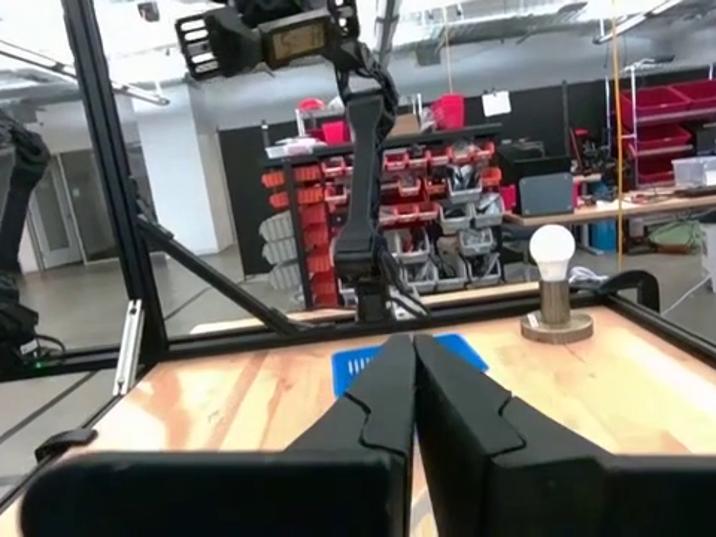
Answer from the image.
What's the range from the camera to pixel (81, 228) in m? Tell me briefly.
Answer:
It's 5.09 metres away.
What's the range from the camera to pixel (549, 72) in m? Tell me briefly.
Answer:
It's 4.57 metres away.
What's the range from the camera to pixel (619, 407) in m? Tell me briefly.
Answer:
It's 0.47 metres away.
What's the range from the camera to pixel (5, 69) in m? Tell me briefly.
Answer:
It's 4.58 metres away.
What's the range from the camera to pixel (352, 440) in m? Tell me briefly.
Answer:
It's 0.06 metres away.
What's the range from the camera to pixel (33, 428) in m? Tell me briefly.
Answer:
It's 2.58 metres away.
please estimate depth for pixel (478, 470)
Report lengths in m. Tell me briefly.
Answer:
Its depth is about 0.06 metres.
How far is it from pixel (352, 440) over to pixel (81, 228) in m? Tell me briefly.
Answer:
Somewhere around 5.83 metres.
